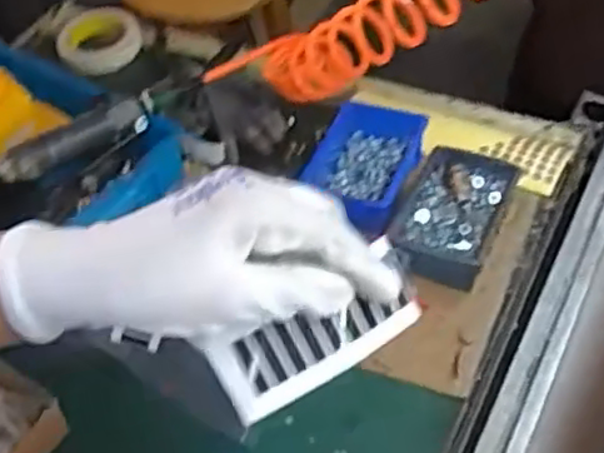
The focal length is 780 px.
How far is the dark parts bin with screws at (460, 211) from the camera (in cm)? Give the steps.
Edge pixels: (471, 152), (419, 278)
Real size ≈ 13.5 cm
Size in the image = √((471 - 419)² + (278 - 152)²) = 136 px
Depth = focal length × real size / size in the image = 780 × 13.5 / 136 = 77.4 cm
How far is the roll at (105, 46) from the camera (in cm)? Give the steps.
Edge pixels: (54, 42), (145, 42)
Real size ≈ 12.4 cm
Size in the image = 145 - 54 = 91 px
Depth = focal length × real size / size in the image = 780 × 12.4 / 91 = 106.3 cm
